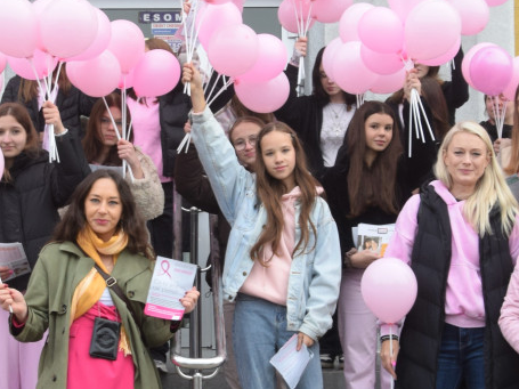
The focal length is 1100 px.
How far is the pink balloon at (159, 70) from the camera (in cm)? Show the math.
Endpoints: (154, 49), (154, 98)
Actual size ≈ 22.2 cm
Apparent size = 98 − 49 = 49 px
Depth = focal length × actual size / apparent size = 1100 × 22.2 / 49 = 498.4 cm
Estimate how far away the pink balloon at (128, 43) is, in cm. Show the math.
Endpoints: (126, 20), (126, 74)
Actual size ≈ 23.7 cm
Apparent size = 74 − 20 = 54 px
Depth = focal length × actual size / apparent size = 1100 × 23.7 / 54 = 482.8 cm
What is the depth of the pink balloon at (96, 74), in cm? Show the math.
Endpoints: (71, 81), (120, 66)
Actual size ≈ 22.0 cm
Apparent size = √((120 − 71)² + (81 − 66)²) = 51 px
Depth = focal length × actual size / apparent size = 1100 × 22.0 / 51 = 474.5 cm
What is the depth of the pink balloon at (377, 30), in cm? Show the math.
Endpoints: (381, 6), (381, 53)
Actual size ≈ 20.5 cm
Apparent size = 53 − 6 = 47 px
Depth = focal length × actual size / apparent size = 1100 × 20.5 / 47 = 479.8 cm
